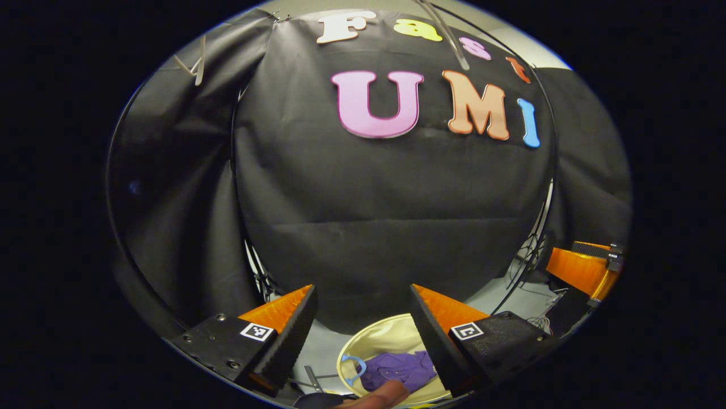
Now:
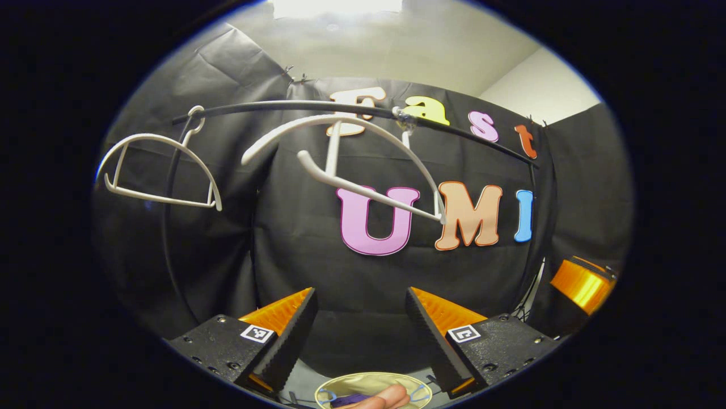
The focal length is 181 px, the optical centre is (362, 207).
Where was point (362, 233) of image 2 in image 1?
[364, 114]
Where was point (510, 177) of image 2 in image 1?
[509, 87]
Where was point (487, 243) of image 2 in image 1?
[499, 137]
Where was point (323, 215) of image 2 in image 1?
[317, 101]
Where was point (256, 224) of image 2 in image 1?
[238, 124]
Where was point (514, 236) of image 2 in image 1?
[523, 138]
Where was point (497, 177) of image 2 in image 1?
[497, 83]
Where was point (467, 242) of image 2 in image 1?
[480, 129]
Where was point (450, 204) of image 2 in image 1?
[456, 89]
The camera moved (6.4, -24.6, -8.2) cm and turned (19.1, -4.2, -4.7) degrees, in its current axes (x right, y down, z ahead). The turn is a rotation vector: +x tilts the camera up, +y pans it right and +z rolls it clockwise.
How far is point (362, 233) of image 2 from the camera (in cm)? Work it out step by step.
Match in image 1: (364, 114)
Lens distortion: too large to triangulate
Estimated depth ≈ 63.5 cm
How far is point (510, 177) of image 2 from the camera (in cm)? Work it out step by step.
Match in image 1: (509, 87)
Lens distortion: too large to triangulate
Estimated depth ≈ 62.2 cm
